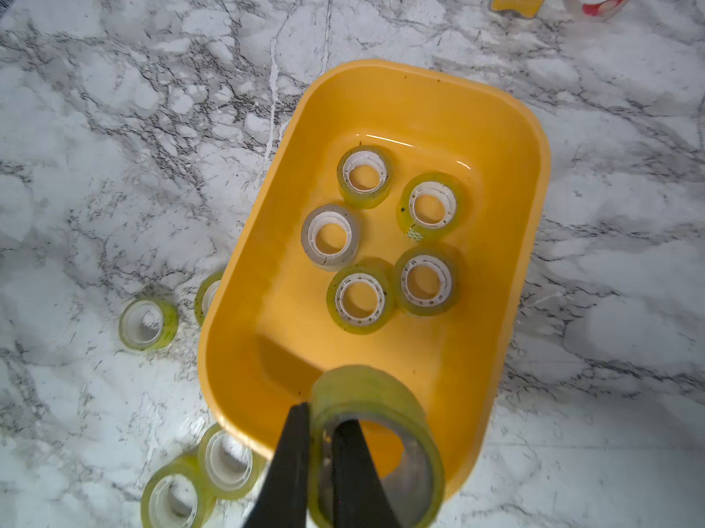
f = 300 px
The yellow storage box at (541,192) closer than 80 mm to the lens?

no

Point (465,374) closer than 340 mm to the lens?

yes

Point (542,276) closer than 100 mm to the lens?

no

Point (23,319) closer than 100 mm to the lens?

no

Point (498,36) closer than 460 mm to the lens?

yes

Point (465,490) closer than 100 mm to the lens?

no

